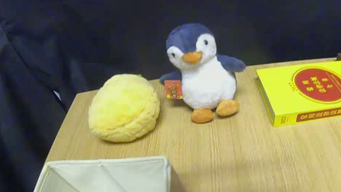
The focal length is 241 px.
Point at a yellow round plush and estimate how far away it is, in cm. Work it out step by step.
Location: (125, 107)
Endpoints: (88, 108), (160, 108)
Apparent size = 160 − 88 = 72 px
Real size ≈ 15.2 cm
Depth = focal length × real size / apparent size = 241 × 15.2 / 72 = 50.9 cm
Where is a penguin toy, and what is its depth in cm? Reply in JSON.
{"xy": [202, 75], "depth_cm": 47.7}
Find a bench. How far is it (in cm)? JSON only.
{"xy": [325, 191], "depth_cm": 33.7}
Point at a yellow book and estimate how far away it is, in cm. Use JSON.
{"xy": [314, 92], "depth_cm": 46.6}
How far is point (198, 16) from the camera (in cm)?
62.9
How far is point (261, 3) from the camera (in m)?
0.555
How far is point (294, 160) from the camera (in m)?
0.402
